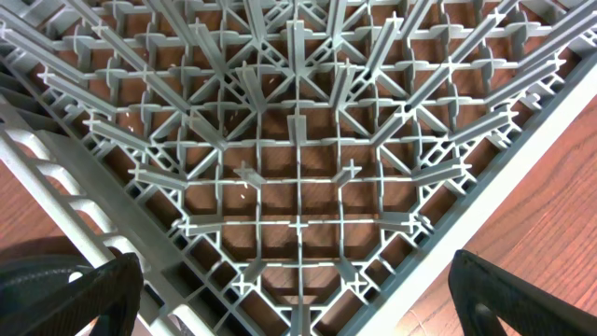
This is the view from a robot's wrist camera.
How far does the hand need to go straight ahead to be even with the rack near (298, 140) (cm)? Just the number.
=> 17.7
